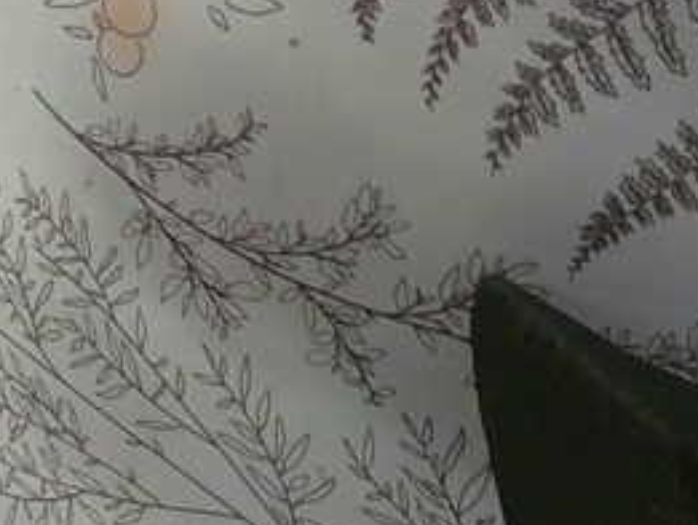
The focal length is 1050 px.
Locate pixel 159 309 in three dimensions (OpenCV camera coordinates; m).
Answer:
(-0.033, 0.008, 0.180)

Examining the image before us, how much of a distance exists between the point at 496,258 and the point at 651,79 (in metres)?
0.033

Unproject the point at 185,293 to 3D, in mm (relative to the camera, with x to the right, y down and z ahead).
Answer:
(-28, 5, 177)

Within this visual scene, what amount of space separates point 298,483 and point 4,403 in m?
0.062

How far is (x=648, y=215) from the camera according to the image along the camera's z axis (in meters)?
0.145

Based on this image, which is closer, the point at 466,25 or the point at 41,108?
the point at 466,25

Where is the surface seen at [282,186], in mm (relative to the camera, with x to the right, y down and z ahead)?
(-11, -12, 163)

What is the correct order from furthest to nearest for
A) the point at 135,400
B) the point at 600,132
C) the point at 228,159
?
1. the point at 135,400
2. the point at 228,159
3. the point at 600,132

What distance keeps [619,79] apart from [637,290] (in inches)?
1.14

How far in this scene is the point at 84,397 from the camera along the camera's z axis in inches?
7.59

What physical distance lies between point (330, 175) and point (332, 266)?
1.5 centimetres

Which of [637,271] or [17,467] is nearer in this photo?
[637,271]

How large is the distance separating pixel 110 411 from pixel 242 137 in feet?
0.199

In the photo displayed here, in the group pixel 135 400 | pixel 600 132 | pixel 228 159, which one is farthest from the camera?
pixel 135 400

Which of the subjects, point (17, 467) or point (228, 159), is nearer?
point (228, 159)

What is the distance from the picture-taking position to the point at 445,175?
0.154 metres

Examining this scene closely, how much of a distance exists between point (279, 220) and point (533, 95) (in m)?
0.044

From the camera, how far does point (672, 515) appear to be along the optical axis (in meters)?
0.092

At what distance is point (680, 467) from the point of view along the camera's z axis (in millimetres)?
90

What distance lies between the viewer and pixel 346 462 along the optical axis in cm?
17.6

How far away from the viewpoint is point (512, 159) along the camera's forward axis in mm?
149

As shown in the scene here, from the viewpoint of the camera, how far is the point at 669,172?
0.467 ft

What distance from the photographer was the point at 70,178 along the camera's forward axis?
0.178 meters
